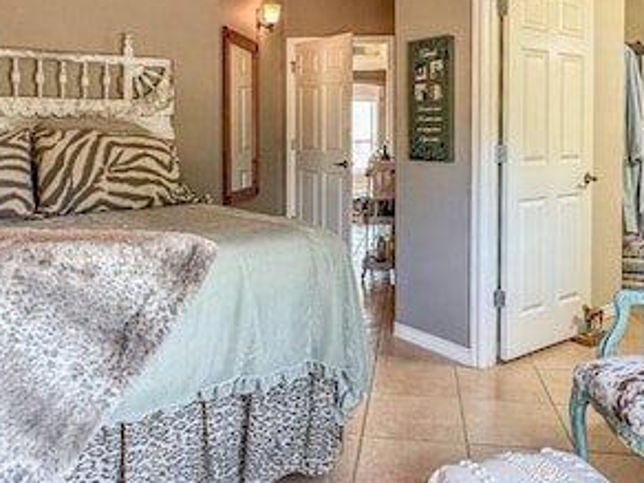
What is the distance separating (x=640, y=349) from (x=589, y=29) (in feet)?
6.07

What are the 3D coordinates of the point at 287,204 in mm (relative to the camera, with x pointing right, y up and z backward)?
(-291, 353, -5722)

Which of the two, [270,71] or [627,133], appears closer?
[627,133]

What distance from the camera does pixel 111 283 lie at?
1.67m

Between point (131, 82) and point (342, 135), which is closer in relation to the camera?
point (131, 82)

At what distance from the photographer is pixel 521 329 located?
3353 millimetres

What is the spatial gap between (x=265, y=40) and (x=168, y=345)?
3.97m

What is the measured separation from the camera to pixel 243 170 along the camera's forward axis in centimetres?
475

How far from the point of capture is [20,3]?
3350mm

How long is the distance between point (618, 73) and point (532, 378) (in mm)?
1996

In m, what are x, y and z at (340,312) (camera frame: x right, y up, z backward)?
(0.07, -0.23, -2.10)

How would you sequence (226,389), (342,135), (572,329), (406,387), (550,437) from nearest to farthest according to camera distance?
(226,389)
(550,437)
(406,387)
(572,329)
(342,135)

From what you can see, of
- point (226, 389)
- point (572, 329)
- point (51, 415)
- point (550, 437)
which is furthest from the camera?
point (572, 329)

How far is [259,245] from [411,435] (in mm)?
1129

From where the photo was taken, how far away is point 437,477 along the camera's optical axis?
170 cm

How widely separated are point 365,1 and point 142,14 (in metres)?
2.39

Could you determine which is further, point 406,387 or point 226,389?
point 406,387

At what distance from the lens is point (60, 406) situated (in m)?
1.59

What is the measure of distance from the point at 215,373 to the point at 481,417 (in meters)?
1.33

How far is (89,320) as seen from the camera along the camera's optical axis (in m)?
1.65

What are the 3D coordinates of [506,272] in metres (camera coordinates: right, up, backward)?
(0.96, -0.15, -3.22)

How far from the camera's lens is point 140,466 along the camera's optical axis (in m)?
1.82

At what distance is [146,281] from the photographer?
1.71m
